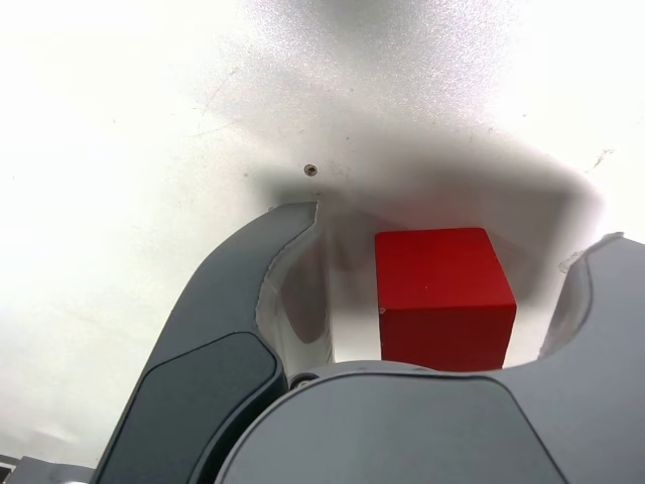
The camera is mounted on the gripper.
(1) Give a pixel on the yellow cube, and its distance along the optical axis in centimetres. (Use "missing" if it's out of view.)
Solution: missing
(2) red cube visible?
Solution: yes
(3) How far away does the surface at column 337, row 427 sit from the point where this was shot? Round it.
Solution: 6 cm
